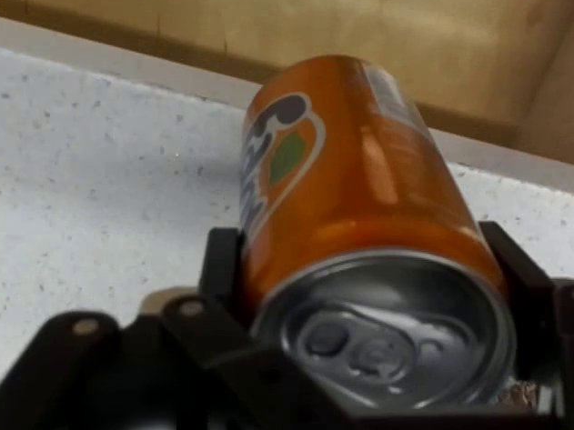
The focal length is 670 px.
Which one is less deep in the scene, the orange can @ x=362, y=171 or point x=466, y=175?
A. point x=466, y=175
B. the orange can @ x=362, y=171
B
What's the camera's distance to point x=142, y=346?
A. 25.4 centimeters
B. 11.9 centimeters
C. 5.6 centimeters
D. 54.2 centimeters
B
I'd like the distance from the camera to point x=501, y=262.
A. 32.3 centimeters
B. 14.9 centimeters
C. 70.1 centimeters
B
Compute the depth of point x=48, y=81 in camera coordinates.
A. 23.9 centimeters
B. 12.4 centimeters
A
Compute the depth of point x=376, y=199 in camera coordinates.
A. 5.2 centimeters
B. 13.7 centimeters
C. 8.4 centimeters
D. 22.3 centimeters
B
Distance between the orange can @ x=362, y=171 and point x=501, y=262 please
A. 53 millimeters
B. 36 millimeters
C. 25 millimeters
B
